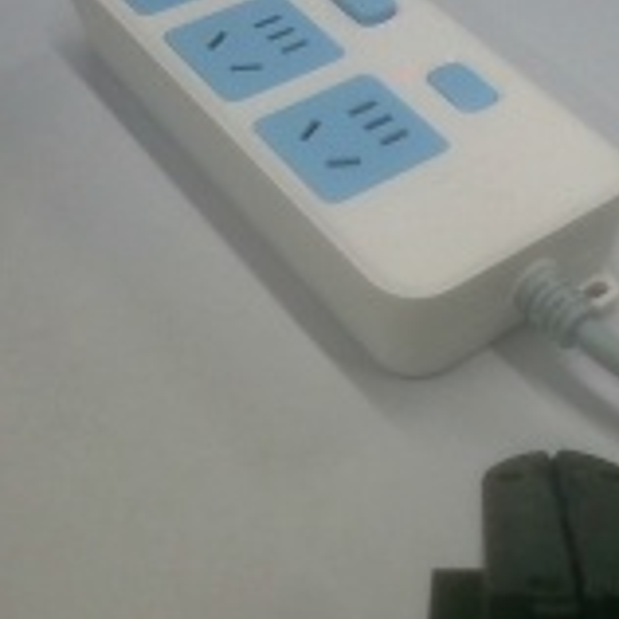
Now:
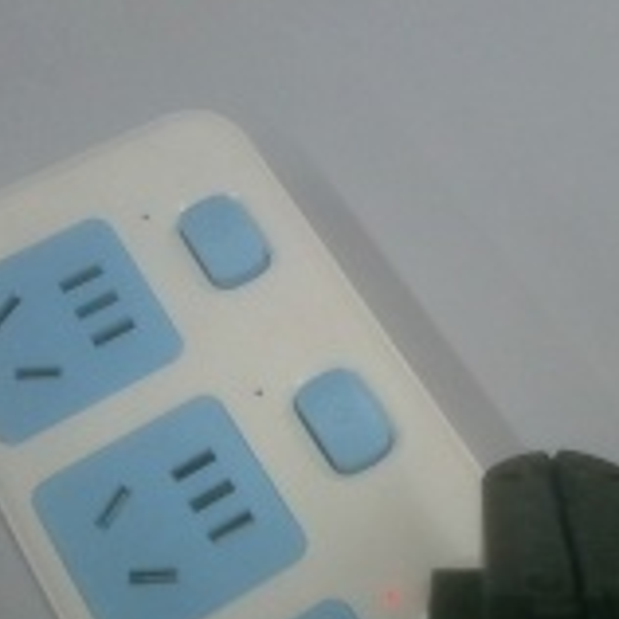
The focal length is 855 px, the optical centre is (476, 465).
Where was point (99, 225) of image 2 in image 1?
out of view
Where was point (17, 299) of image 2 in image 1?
out of view
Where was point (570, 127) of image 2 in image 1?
out of view
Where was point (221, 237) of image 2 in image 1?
out of view
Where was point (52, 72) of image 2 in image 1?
out of view
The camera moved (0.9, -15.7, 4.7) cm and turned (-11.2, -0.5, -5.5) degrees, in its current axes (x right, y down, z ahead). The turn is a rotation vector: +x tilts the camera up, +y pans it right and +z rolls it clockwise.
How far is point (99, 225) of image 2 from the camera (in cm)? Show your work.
Same point in image 1: out of view, so can't triangulate
Depth ≈ 15.6 cm
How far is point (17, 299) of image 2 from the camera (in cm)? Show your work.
Same point in image 1: out of view, so can't triangulate
Depth ≈ 15.0 cm
